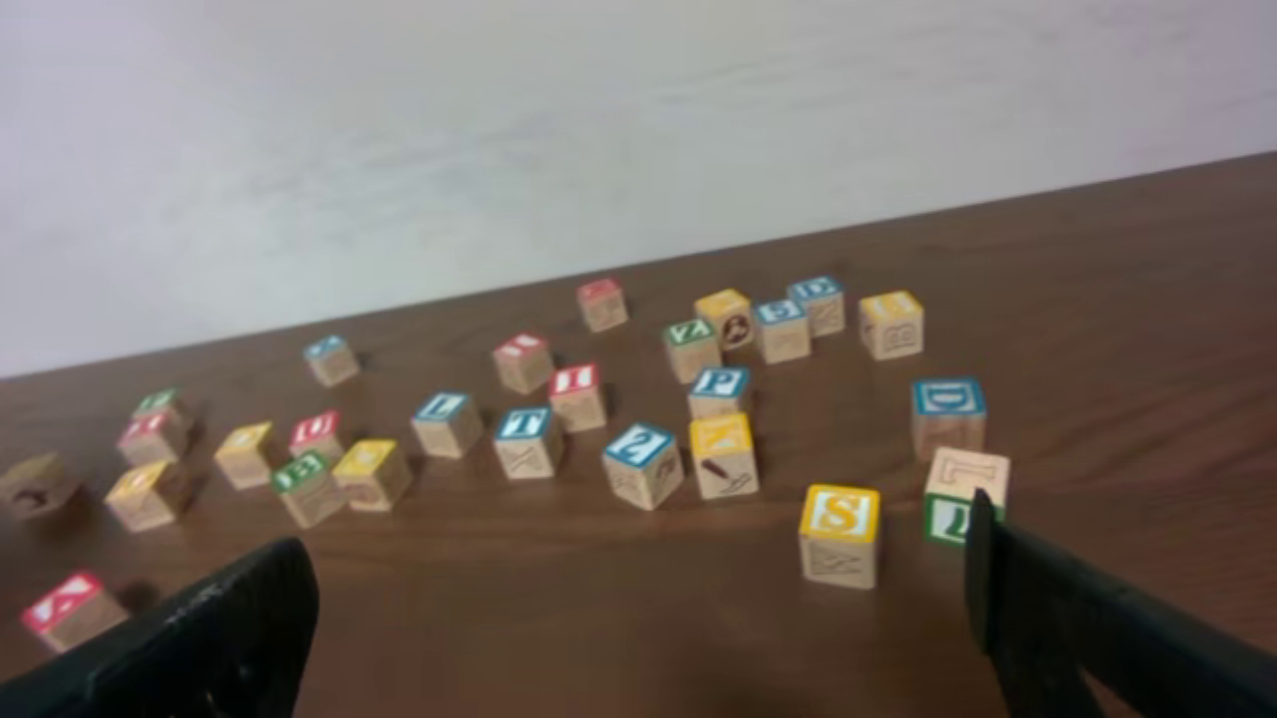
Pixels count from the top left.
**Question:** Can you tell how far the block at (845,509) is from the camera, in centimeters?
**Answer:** Around 27.3 cm

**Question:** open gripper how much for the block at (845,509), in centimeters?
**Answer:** Around 3.0 cm

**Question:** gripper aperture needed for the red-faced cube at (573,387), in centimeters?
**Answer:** Around 3.1 cm

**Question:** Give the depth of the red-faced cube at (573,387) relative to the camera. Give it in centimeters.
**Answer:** Around 40.3 cm

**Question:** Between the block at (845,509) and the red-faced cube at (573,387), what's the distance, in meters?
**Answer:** Around 0.187 m

